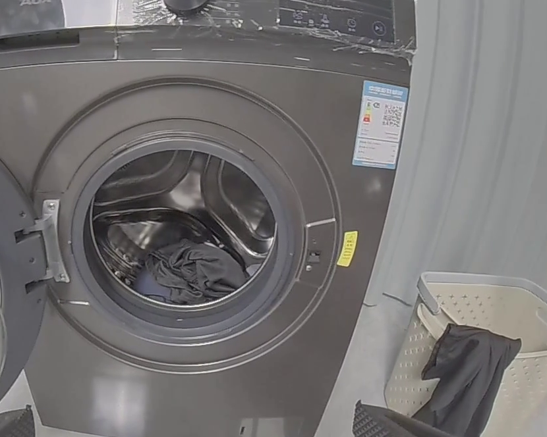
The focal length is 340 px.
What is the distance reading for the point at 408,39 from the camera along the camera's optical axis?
42.2 cm

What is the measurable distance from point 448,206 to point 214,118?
109.4cm

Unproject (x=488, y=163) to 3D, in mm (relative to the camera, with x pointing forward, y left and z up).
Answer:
(1212, -803, 206)

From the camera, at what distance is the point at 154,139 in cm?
41.3

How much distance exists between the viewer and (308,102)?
43.3 centimetres

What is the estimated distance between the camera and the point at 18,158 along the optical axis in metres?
0.378

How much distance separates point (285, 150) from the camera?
0.456 metres

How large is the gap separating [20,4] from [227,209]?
56.5 centimetres

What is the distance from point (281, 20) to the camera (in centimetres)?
38.4

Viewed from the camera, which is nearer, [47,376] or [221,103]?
[221,103]

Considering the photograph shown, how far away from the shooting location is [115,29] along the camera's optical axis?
348 mm

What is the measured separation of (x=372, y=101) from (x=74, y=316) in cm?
55.5

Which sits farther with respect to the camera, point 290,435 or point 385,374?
point 385,374

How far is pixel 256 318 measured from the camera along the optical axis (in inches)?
21.13

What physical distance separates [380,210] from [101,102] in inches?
16.24

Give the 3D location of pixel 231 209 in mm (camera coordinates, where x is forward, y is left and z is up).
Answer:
(775, 94, 21)

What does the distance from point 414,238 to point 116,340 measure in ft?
3.581

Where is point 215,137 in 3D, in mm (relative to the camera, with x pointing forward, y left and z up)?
(431, 72, 105)

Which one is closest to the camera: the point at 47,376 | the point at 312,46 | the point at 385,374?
the point at 312,46

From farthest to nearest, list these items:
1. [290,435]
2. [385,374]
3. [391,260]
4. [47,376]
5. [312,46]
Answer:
[391,260] > [385,374] > [290,435] > [47,376] > [312,46]

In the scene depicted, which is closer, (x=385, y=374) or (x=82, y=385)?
(x=82, y=385)

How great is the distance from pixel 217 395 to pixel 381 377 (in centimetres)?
56.8

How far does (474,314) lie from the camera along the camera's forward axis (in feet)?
2.792
